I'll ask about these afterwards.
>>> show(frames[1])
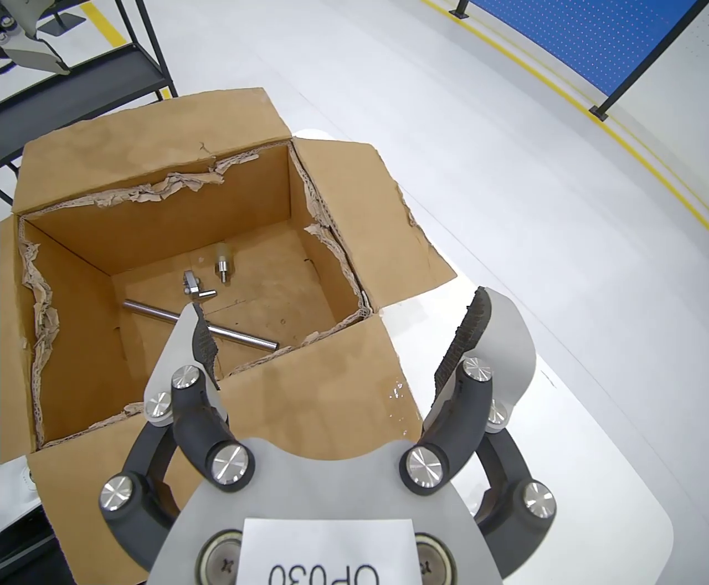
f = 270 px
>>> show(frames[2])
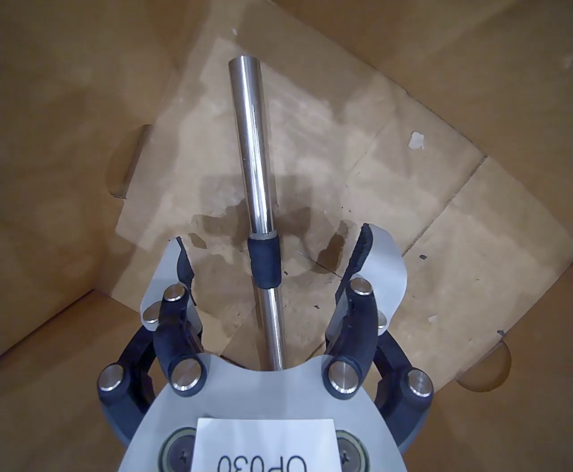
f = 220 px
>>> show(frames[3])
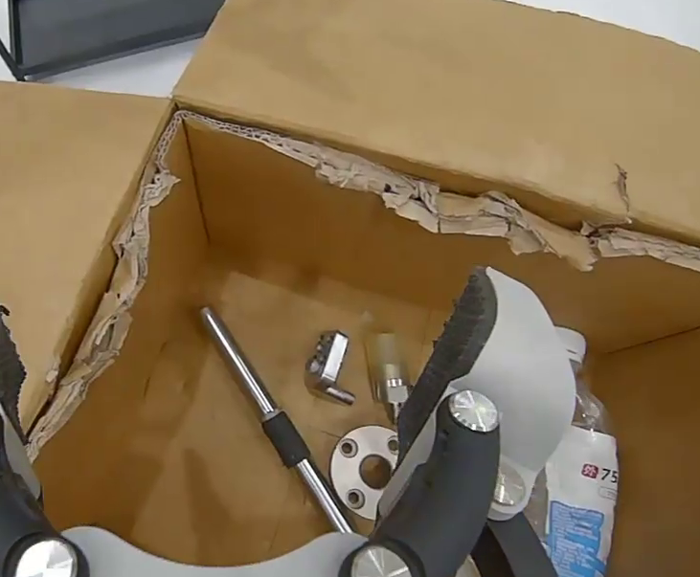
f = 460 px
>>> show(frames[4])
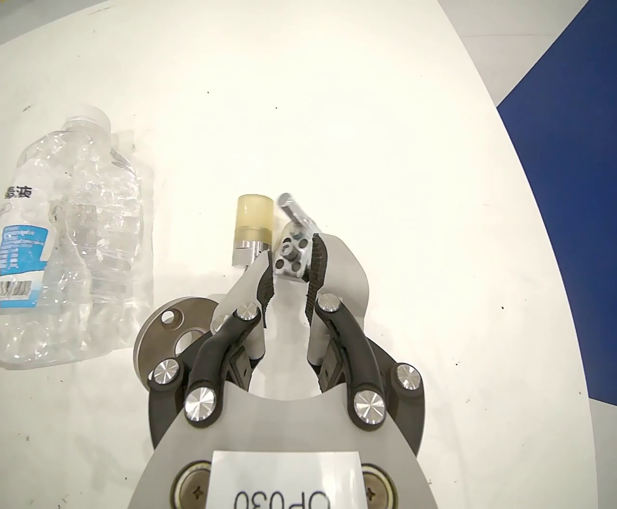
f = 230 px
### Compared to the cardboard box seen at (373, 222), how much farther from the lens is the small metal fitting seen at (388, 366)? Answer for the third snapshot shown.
Seen from the camera, the small metal fitting seen at (388, 366) lies further off than the cardboard box seen at (373, 222) by about 0.06 m.

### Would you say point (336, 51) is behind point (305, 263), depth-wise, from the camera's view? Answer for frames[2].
no

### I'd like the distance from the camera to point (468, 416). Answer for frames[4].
The depth of point (468, 416) is 0.15 m.

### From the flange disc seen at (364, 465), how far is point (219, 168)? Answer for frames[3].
The straight-line distance between the flange disc seen at (364, 465) and point (219, 168) is 0.21 m.

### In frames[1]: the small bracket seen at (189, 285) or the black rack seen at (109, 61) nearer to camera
Of the black rack seen at (109, 61) and the small bracket seen at (189, 285), the one nearer the lens is the small bracket.

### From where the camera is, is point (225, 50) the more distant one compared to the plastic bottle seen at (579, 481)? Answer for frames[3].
no

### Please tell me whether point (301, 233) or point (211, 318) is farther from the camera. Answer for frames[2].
Between point (301, 233) and point (211, 318), the one lying at greater depth is point (211, 318).

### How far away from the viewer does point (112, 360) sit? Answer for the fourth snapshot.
The z-distance from the camera to point (112, 360) is 0.17 m.

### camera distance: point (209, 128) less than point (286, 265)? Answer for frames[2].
yes

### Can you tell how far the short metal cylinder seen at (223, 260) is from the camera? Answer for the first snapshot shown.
The distance from the camera to the short metal cylinder seen at (223, 260) is 0.39 m.

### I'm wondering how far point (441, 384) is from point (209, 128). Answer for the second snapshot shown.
The 3D distance between point (209, 128) and point (441, 384) comes to 0.29 m.

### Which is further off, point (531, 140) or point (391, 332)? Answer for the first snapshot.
Comparing point (531, 140) with point (391, 332), the object at greater depth is point (531, 140).

